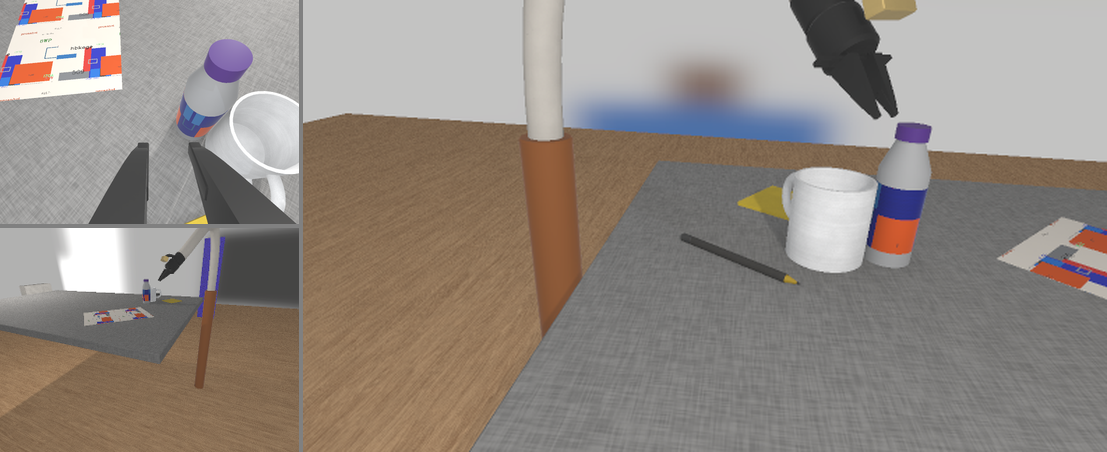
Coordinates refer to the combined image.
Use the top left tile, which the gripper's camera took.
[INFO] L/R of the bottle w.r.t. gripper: right
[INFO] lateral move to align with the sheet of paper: 17.1 centimeters left
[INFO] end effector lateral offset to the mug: 13.6 centimeters right
